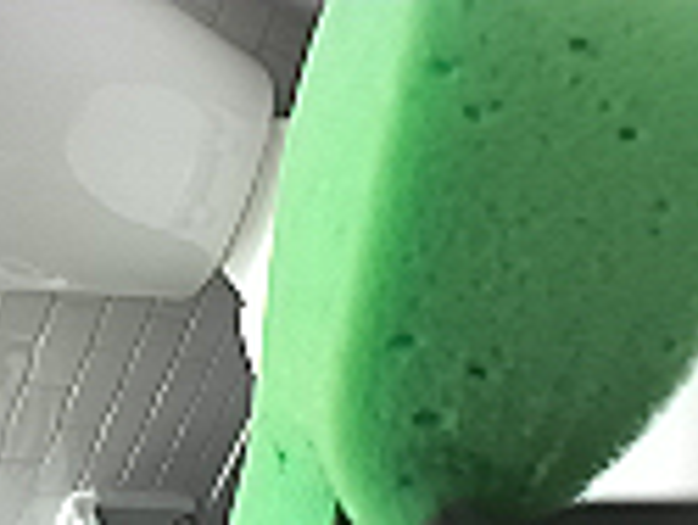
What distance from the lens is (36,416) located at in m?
0.792

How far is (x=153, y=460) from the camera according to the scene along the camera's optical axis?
38.67 inches

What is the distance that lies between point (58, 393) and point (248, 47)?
0.657 metres

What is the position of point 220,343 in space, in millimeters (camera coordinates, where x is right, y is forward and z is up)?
(-259, 960, -163)

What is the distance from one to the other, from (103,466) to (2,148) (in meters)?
0.715

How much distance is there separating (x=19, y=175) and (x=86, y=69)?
0.414ft

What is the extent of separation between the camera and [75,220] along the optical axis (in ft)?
1.686

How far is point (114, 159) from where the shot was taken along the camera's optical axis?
20.15 inches

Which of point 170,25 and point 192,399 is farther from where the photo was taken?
point 192,399

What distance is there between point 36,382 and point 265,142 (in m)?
0.568

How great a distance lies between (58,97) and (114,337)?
0.483 metres

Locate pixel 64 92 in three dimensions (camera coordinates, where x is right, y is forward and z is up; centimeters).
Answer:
(-28.2, 45.9, 16.9)

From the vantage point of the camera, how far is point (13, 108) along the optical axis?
43.5cm

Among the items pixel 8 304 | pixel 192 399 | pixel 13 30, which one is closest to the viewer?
pixel 13 30

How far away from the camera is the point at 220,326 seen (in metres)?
0.944

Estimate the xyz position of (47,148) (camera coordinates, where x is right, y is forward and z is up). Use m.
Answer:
(-0.304, 0.466, 0.116)

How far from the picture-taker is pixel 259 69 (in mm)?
614

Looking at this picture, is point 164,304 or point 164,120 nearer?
point 164,120

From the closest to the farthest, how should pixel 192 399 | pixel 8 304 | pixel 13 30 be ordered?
1. pixel 13 30
2. pixel 8 304
3. pixel 192 399

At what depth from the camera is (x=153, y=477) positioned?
1.001m

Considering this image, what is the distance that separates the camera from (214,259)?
63.5cm

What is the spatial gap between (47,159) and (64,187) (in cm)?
3.3
